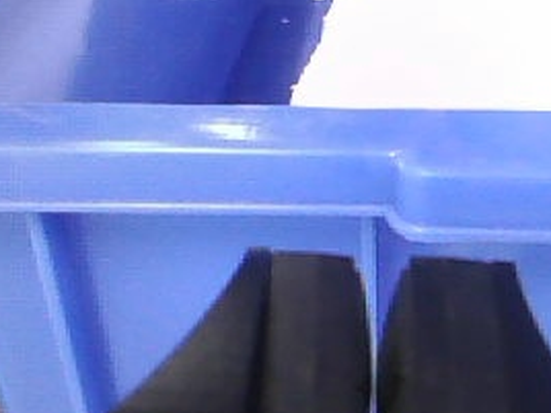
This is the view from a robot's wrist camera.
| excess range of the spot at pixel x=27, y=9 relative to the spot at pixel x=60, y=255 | 5 centimeters. |
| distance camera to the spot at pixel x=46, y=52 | 27 centimeters. |
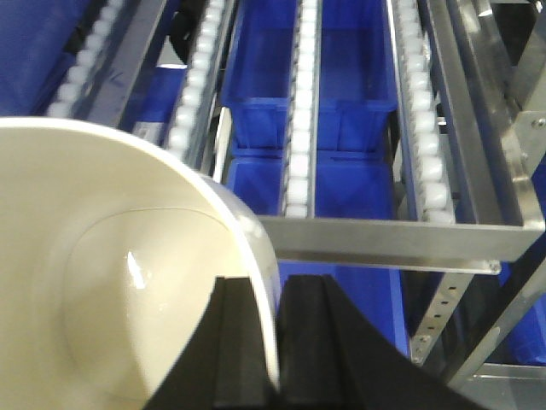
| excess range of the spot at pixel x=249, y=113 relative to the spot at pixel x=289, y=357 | 78 centimeters. |
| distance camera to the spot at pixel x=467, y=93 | 54 centimeters. |
